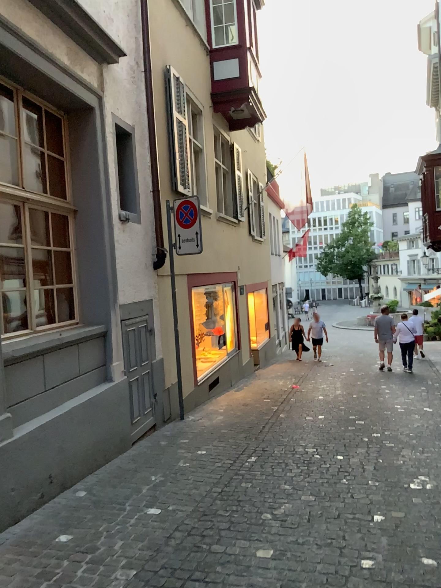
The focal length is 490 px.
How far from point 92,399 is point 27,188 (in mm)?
2109

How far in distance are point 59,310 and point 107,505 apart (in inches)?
78.3

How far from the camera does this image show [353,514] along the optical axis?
139 inches

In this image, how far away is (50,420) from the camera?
3.97 meters

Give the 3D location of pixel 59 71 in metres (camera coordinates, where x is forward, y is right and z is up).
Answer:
(4.42, -1.44, 1.95)

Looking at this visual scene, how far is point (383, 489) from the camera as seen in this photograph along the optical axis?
4.00 metres

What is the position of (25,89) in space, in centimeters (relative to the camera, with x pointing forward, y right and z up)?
(457, -181, 184)

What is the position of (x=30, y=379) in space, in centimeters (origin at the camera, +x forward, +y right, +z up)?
(388, -150, -72)

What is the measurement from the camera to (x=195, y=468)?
466 centimetres

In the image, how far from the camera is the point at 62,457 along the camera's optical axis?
4102 mm

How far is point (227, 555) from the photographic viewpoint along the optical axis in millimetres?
2994

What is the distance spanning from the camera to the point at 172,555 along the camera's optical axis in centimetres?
302

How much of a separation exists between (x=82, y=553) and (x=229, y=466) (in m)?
1.89

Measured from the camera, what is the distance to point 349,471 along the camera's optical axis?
4.44 metres

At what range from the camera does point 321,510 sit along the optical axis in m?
3.61
